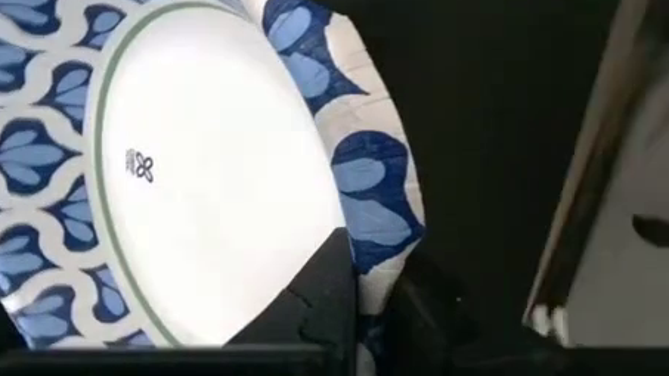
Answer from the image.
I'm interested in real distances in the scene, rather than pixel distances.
<question>Calculate the distance from pixel (x=631, y=331) to pixel (x=594, y=87).</question>
<answer>It comes to 0.167 m.</answer>
<question>Is pixel (x=52, y=267) nearer than 0.3 m to the camera or not?</question>
<answer>Yes</answer>
<question>Range to pixel (x=594, y=87)?</question>
<answer>It's about 0.243 m away.</answer>
